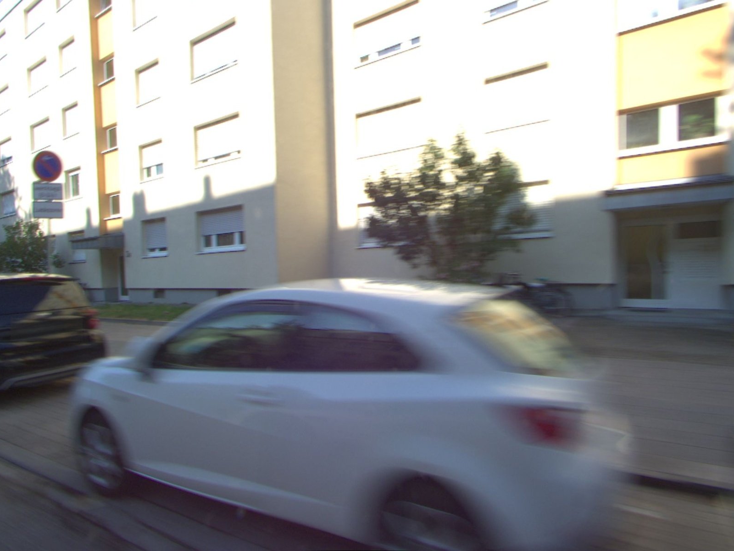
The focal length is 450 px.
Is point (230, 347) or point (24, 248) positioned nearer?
point (230, 347)

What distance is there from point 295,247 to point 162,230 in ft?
21.0

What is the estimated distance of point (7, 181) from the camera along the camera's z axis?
25365 mm

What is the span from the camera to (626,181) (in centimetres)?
1067

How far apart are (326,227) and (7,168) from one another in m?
22.1

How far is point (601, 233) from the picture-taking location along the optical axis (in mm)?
10654

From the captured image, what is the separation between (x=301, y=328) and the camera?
2.34m

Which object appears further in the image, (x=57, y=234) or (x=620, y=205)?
(x=57, y=234)

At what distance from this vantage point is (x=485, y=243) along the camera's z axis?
33.0 feet

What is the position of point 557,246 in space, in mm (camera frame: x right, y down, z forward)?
(4676, -684, 11220)

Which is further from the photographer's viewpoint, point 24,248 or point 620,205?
point 24,248

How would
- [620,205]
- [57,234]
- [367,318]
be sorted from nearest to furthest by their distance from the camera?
[367,318] < [620,205] < [57,234]

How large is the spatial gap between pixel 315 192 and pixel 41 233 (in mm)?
13880

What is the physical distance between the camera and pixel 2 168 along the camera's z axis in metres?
25.7

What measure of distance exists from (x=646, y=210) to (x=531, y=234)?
8.37 feet

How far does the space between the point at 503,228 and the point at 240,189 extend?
7.94 meters

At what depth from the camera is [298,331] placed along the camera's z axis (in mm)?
2410

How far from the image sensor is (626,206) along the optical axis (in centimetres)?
943

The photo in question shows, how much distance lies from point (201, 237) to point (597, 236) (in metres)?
12.1

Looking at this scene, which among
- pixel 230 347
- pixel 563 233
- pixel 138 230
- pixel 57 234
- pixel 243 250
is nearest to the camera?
pixel 230 347

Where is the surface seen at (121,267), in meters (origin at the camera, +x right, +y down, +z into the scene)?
(-10.91, -0.32, 19.77)

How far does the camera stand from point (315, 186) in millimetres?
14564

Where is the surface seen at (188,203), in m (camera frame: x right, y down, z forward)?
(-6.22, -2.41, 15.61)
